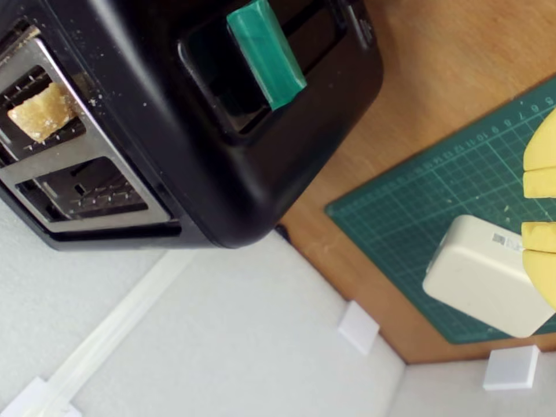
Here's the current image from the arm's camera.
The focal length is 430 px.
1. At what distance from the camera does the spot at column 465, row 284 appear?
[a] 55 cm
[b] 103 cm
a
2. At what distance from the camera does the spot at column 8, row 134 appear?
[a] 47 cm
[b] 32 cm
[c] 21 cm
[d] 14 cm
a
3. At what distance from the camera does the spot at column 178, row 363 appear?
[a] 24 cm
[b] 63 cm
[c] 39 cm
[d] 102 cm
b
